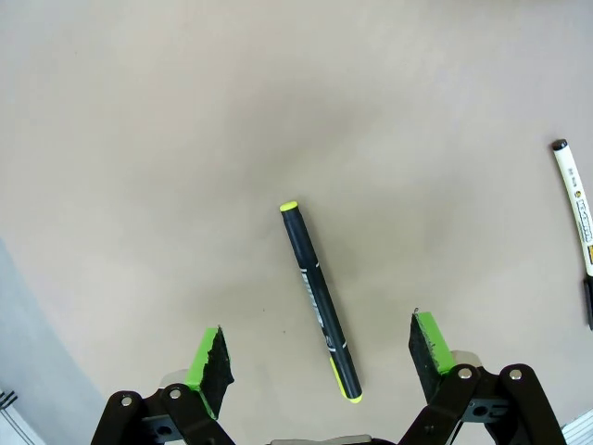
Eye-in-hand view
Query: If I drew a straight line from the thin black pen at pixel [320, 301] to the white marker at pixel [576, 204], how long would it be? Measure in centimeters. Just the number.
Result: 16.0
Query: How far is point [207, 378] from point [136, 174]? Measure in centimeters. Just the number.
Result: 12.8
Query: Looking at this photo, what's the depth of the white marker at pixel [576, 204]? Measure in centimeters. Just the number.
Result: 14.3
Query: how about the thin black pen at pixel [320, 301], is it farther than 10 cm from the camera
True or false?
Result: True.
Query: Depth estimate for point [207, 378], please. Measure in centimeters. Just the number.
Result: 10.8
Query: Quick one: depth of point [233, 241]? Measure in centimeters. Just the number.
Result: 18.4
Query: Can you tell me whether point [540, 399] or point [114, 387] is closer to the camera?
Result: point [540, 399]
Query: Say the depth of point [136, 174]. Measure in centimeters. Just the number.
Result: 18.2
